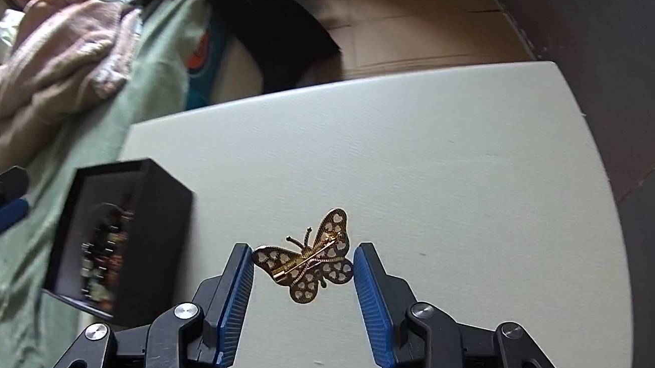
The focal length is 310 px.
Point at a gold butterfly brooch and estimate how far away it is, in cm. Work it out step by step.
Pixel: (317, 262)
Opposite edges: (273, 280), (349, 241)
Apparent span = √((349 − 273)² + (280 − 241)²) = 85 px
True span ≈ 3.5 cm
Depth = focal length × true span ÷ apparent span = 310 × 3.5 ÷ 85 = 12.8 cm
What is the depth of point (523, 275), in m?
0.14
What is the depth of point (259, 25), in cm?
66.7
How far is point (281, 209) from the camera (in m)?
0.21
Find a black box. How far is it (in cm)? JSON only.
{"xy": [161, 201], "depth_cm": 20.4}
